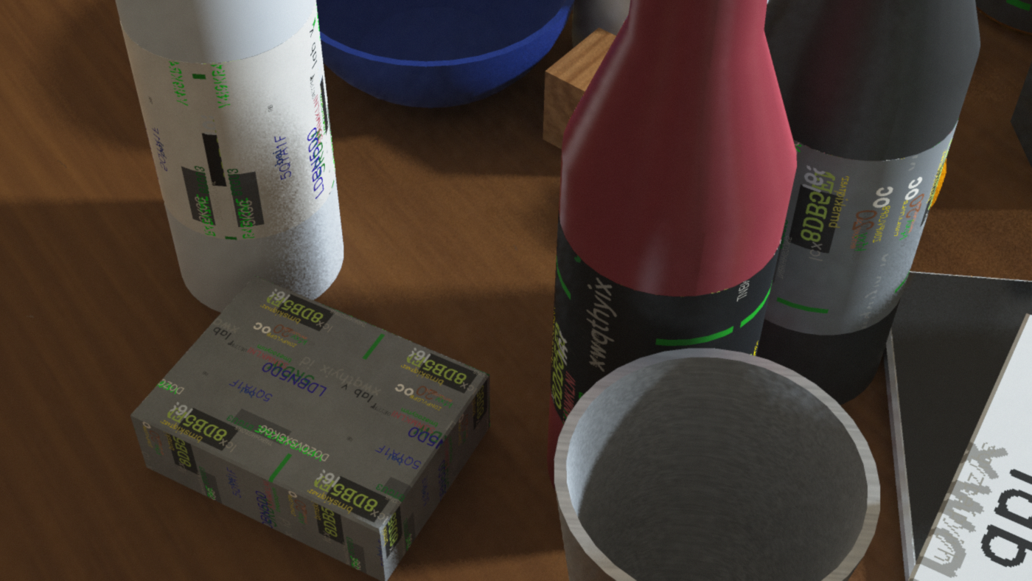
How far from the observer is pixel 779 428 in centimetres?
37.3

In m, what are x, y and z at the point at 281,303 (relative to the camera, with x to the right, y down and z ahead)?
(-0.078, 0.004, 0.471)

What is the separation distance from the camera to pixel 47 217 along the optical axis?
538 millimetres

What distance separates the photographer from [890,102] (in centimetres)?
37.9

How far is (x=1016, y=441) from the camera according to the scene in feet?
0.88

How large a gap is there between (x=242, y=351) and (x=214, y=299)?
0.172 ft

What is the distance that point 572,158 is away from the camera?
355mm

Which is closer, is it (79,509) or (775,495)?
(775,495)

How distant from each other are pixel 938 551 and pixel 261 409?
24.4 centimetres

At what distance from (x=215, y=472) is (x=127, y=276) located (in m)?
0.11

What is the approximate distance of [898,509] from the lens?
17.80 inches

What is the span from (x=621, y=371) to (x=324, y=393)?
121 mm

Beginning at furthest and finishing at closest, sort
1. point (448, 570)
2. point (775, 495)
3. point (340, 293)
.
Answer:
point (340, 293), point (448, 570), point (775, 495)

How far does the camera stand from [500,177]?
55.5 cm

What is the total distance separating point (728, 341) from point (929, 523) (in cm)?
11.1

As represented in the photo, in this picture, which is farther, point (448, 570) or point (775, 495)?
point (448, 570)

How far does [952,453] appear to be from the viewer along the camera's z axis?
45.9 cm

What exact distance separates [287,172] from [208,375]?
70 mm

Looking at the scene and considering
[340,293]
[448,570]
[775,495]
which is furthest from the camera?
[340,293]

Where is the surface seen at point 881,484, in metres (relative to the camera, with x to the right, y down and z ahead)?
(0.119, 0.063, 0.461)

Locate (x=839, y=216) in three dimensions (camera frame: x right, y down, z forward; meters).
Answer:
(0.094, -0.022, 0.412)

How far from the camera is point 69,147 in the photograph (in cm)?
56.4
